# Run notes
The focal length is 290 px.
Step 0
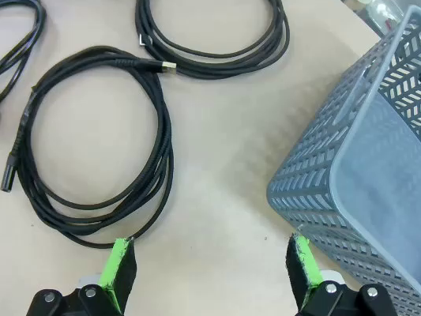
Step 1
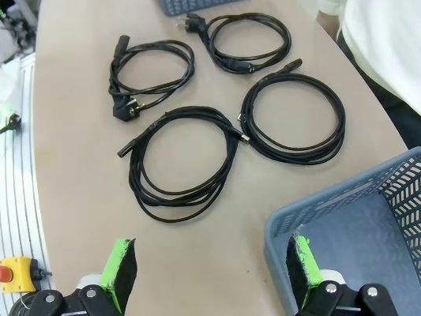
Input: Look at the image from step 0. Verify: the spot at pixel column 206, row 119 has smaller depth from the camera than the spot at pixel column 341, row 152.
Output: No
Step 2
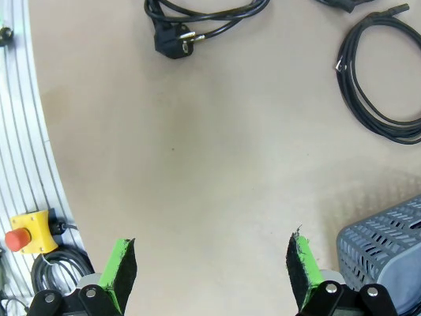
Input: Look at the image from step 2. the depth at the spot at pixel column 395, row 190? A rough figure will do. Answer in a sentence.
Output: The estimated depth of the spot at pixel column 395, row 190 from the camera is 31 cm.
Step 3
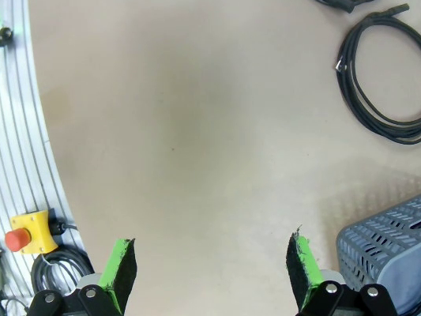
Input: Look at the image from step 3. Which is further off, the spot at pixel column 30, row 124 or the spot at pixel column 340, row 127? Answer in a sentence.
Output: Checking the spot at pixel column 30, row 124 against the spot at pixel column 340, row 127, the farther from the camera turns out to be the spot at pixel column 30, row 124.
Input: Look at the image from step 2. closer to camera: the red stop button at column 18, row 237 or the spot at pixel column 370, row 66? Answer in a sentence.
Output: Of the red stop button at column 18, row 237 and the spot at pixel column 370, row 66, the camera is closer to the spot at pixel column 370, row 66.
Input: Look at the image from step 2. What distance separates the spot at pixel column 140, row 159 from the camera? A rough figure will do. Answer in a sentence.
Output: The estimated depth of the spot at pixel column 140, row 159 from the camera is 32 cm.
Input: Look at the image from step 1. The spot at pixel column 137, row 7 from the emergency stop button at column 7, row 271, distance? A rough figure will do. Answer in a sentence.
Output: The spot at pixel column 137, row 7 and the emergency stop button at column 7, row 271 sit about 63 cm from each other.
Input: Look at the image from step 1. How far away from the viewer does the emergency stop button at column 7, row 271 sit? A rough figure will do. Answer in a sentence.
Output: The emergency stop button at column 7, row 271 is at a depth of 43 cm.
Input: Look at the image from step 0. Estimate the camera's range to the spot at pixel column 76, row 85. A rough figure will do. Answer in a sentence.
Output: Measured from the camera, the spot at pixel column 76, row 85 is 25 cm away.
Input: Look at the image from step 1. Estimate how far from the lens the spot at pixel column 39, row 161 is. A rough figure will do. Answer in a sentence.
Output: The spot at pixel column 39, row 161 appears at a camera distance of 44 cm.
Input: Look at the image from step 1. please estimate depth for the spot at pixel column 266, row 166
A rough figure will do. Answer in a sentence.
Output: The spot at pixel column 266, row 166 appears at a camera distance of 40 cm.
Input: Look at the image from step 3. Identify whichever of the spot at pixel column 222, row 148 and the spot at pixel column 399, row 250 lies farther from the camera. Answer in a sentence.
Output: Of the spot at pixel column 222, row 148 and the spot at pixel column 399, row 250, the one sitting further away is the spot at pixel column 222, row 148.
